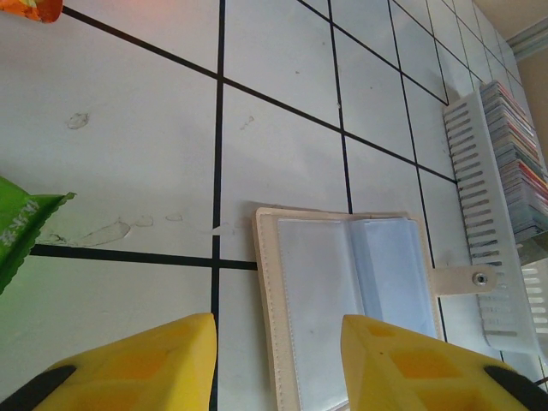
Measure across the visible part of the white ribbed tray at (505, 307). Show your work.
Real span ≈ 24.4 cm
Edge pixels: (451, 104), (521, 351)
Span in the image = √((521 - 451)² + (351 - 104)²) = 257 px
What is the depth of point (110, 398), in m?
0.059
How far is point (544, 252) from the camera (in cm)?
28.3
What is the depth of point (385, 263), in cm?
21.6
